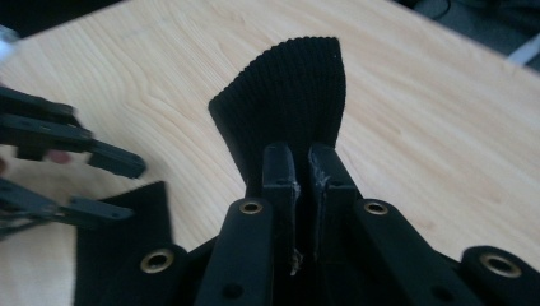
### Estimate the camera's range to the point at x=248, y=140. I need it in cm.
About 9.8 cm

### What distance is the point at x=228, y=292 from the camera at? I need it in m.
About 0.050 m

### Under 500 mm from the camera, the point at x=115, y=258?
Yep

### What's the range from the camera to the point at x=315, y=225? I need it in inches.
About 3.3 in

